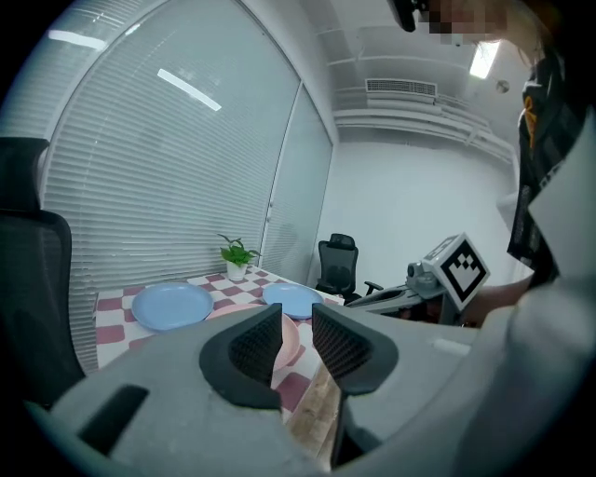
What's the z-distance of the surface at (390,136) from the camera in m? Tell me briefly. The surface at (390,136) sits 1.72 metres from the camera.
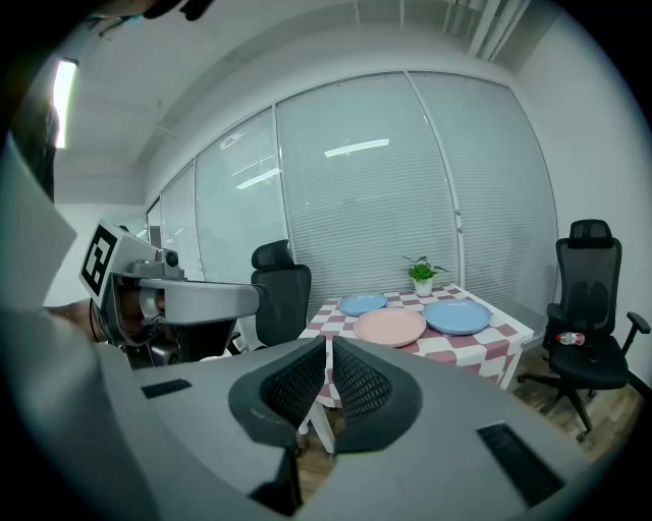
What's the z-distance of the surface at (229,244) from the camera in m? Tell me briefly. The surface at (229,244) sits 1.21 metres from the camera.
